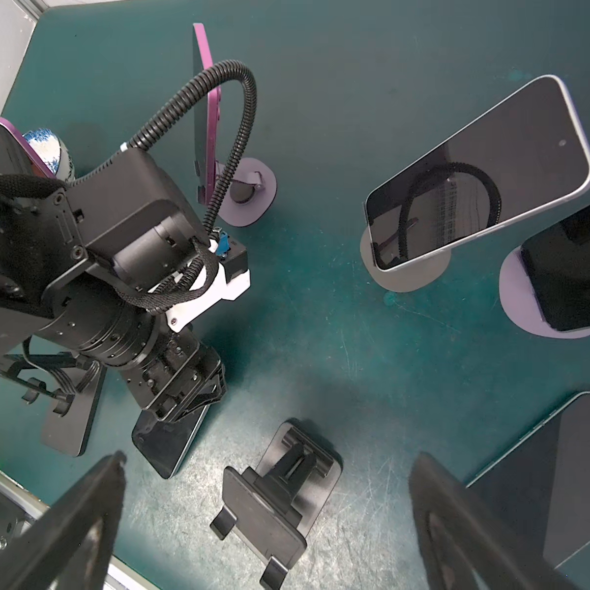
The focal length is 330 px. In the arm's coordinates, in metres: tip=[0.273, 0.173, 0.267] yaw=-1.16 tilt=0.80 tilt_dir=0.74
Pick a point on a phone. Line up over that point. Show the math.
Phone: at (169, 444)
Going straight down, the gripper lands at: (345, 417)
Error right in the image ≈ -0.198 m
Error up in the image ≈ -0.032 m
Image right, in the arm's axes = (cos(yaw), sin(yaw)) = (cos(-1.16), sin(-1.16)) = (0.399, -0.917)
Image up, in the arm's axes = (-sin(yaw), cos(yaw)) = (0.917, 0.399)
Move = error right * image right + error up * image up = -0.198 * (0.399, -0.917) + (-0.032) * (0.917, 0.399) = (-0.108, 0.169) m
New position = tip + move = (0.273, 0.173) + (-0.108, 0.169) = (0.165, 0.342) m
Distance to move = sqrt((-0.108)^2 + 0.169^2) = 0.201 m
Lined up before moving (within 0.02 m)? 0.201 >= 0.02, so no
